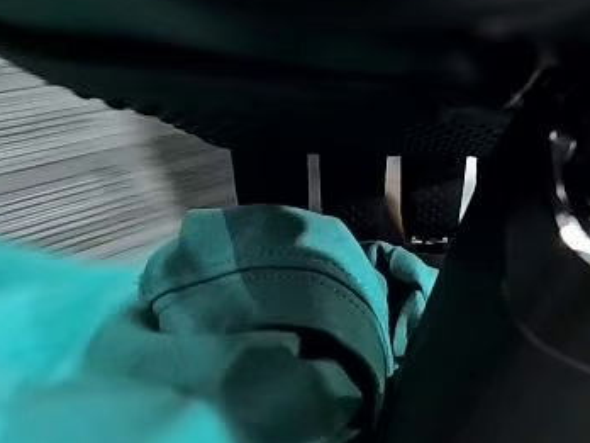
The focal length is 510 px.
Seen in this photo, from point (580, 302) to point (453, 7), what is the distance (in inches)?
1.35

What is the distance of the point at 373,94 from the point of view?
0.224 feet

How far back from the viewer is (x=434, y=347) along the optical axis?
0.228 feet

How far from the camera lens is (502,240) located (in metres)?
0.056

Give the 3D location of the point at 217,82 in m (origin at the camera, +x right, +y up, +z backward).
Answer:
(-0.009, 0.017, -0.070)

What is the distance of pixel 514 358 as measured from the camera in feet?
0.188

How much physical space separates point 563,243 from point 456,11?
27 mm

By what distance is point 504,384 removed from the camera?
0.197 ft

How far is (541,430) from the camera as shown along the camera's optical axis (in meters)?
0.060

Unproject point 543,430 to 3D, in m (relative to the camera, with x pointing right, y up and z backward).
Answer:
(0.032, -0.027, -0.060)

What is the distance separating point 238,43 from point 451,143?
0.121 ft

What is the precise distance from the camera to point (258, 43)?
6.2 cm

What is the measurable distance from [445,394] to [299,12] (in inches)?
2.03

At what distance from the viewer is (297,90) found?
0.228ft

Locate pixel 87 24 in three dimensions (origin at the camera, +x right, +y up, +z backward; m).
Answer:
(-0.022, 0.021, -0.065)

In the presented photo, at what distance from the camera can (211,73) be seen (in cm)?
6.8
